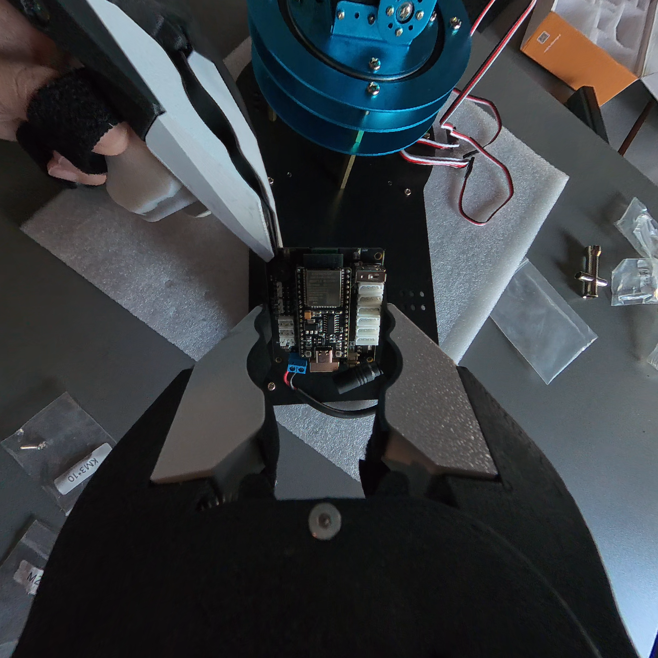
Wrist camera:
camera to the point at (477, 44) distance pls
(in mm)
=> 261 millimeters.
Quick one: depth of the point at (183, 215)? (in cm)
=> 18.7 centimeters.
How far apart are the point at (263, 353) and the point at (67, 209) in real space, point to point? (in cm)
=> 18.1 centimeters.
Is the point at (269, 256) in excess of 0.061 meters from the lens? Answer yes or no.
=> Yes.
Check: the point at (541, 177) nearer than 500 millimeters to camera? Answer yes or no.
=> Yes.
